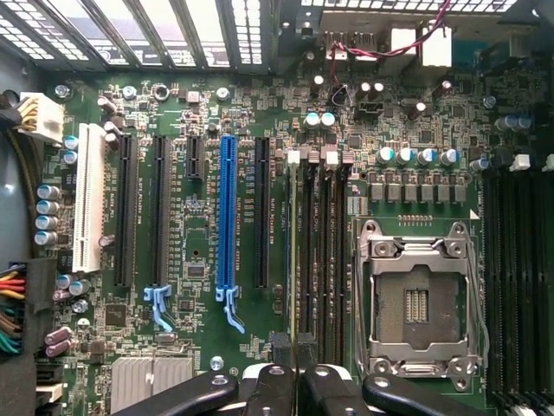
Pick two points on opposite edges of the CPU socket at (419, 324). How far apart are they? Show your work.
Actual size ~ 8.4 cm
Edges: (419, 237), (419, 377)
Size in the image = 377 - 237 = 140 px
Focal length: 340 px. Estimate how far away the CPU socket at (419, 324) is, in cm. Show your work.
Distance = focal length * actual size / size in the image = 340 * 8.4 / 140 = 20.4 cm
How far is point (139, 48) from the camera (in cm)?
19.0
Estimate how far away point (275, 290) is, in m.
0.21
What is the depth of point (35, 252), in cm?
20.5
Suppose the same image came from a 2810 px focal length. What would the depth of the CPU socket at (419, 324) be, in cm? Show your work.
Distance = focal length * actual size / size in the image = 2810 * 8.4 / 140 = 168.6 cm
